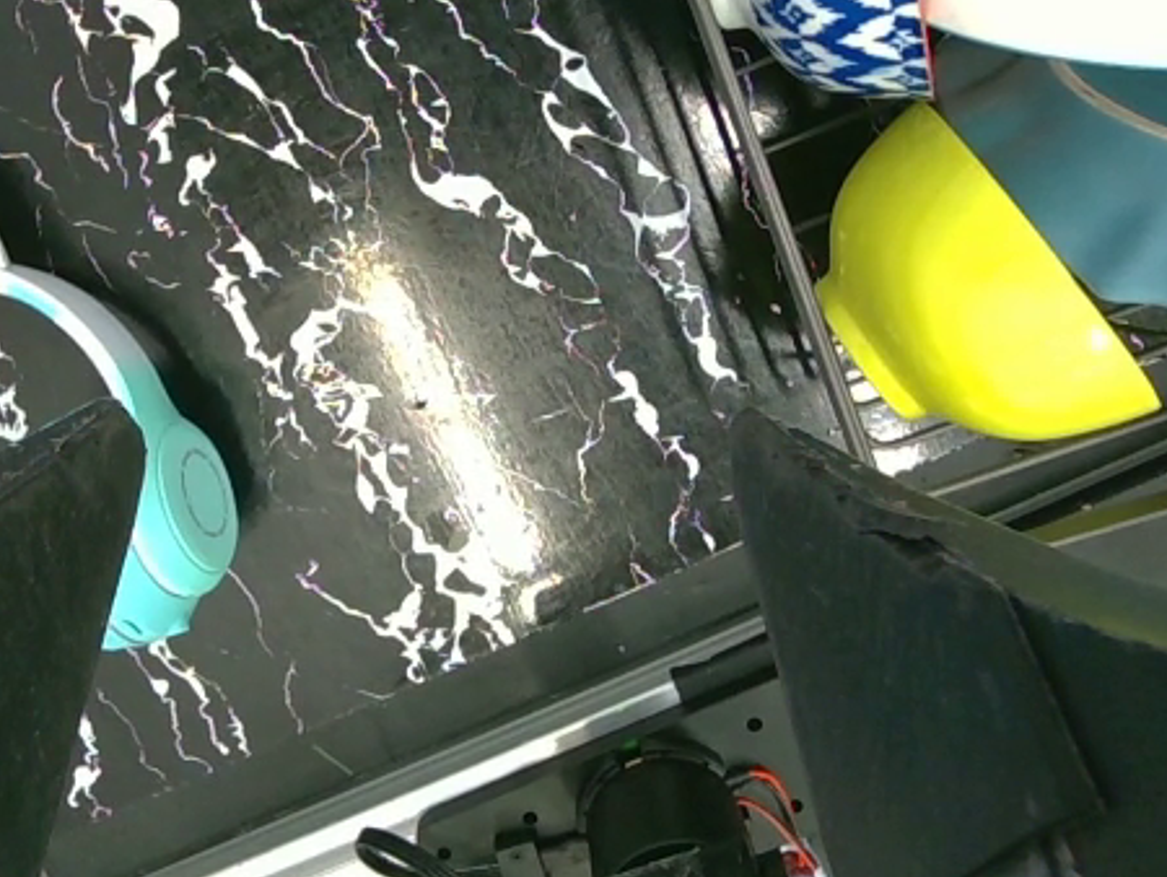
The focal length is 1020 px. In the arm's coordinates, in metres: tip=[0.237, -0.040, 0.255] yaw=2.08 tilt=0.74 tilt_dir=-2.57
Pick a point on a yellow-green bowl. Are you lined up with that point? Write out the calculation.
Yellow-green bowl: at (953, 302)
Where the gripper would land if lowered vertically: (484, 264)
Error right in the image: about 0.129 m
Error up in the image: about 0.004 m
Image right, in the arm's axes = (cos(yaw), sin(yaw)) = (cos(2.08), sin(2.08)) = (-0.487, 0.873)
Image up, in the arm's axes = (-sin(yaw), cos(yaw)) = (-0.873, -0.487)
Move = error right * image right + error up * image up = 0.129 * (-0.487, 0.873) + 0.004 * (-0.873, -0.487) = (-0.066, 0.111) m
New position = tip + move = (0.237, -0.040) + (-0.066, 0.111) = (0.171, 0.071) m
Length of the move = sqrt((-0.066)^2 + 0.111^2) = 0.129 m
Lined up (within 0.02 m)? 0.129 >= 0.02, so no
